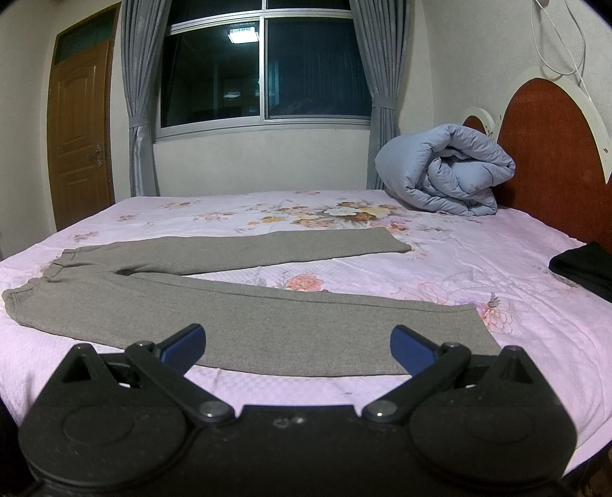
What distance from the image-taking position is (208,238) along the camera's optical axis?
0.641 meters

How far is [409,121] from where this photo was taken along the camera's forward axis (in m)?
1.688

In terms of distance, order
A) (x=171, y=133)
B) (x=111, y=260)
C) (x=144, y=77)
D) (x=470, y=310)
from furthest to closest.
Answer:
(x=171, y=133) > (x=144, y=77) > (x=111, y=260) > (x=470, y=310)

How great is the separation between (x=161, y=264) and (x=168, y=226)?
39.0 cm

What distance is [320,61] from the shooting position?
1.611 meters

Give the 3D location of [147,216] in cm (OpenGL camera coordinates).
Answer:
(-63.3, 18.9, -103.3)

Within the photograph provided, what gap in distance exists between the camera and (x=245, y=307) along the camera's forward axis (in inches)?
14.77

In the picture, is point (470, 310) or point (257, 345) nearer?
point (257, 345)

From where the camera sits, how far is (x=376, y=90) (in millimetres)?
1544

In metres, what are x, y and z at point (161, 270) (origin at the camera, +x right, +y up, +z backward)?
(-0.257, -0.015, -0.474)

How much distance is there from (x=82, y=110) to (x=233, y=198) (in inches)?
68.64

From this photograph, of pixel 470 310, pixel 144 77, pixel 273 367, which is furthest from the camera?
pixel 144 77

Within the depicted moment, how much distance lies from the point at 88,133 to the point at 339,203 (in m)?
2.055

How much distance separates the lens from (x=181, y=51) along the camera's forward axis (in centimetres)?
152.4

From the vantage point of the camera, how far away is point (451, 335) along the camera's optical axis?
0.300 m

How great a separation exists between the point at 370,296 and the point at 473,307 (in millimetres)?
155

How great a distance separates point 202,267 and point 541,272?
2.304 feet

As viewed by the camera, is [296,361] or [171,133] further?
[171,133]

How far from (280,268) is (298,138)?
1510 mm

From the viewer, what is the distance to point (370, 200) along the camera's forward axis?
44.99 inches

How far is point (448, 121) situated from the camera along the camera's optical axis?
4.806 feet

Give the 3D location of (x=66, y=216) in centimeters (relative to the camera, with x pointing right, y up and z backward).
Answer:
(-204.6, 39.4, -181.6)
